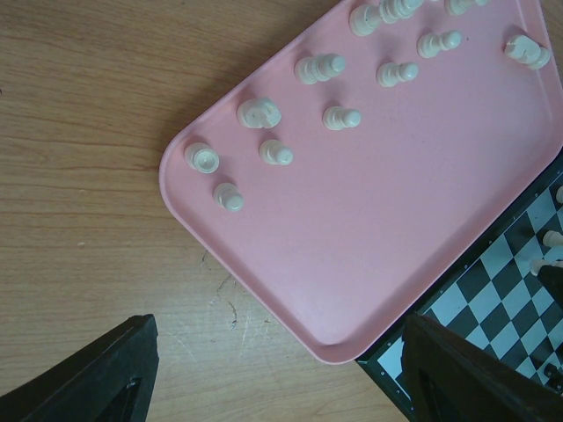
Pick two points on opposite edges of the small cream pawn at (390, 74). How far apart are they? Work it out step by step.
True size ≈ 2.8 cm
Edge pixels: (376, 74), (417, 74)
Size in the image = 417 - 376 = 41 px
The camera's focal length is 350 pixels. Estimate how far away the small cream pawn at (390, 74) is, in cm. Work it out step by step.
Distance = focal length × true size / size in the image = 350 × 2.8 / 41 = 23.9 cm
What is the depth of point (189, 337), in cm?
23.4
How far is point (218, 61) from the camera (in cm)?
20.1
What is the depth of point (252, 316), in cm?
24.9
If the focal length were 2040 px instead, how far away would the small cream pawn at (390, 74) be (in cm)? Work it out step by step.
Distance = focal length × true size / size in the image = 2040 × 2.8 / 41 = 139.3 cm
